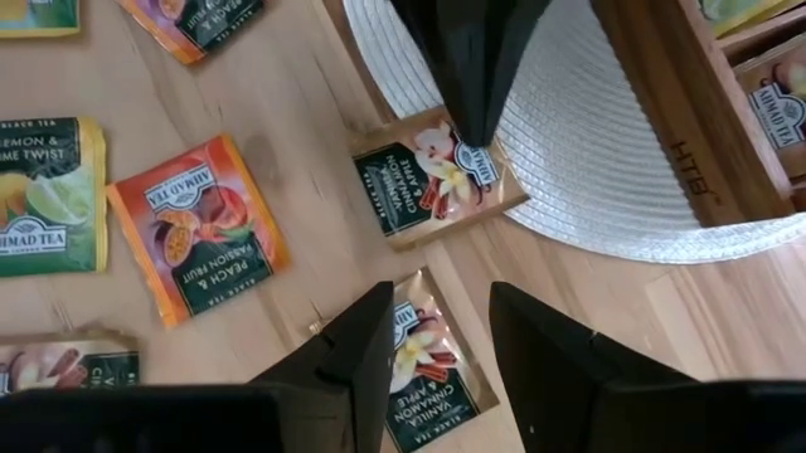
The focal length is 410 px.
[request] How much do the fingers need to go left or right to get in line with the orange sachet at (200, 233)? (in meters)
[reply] 0.112 to the left
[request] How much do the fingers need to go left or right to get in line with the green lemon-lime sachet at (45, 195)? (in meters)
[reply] 0.183 to the left
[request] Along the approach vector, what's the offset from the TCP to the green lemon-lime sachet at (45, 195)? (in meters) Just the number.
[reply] 0.088
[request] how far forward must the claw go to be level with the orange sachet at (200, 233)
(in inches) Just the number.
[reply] 3.4
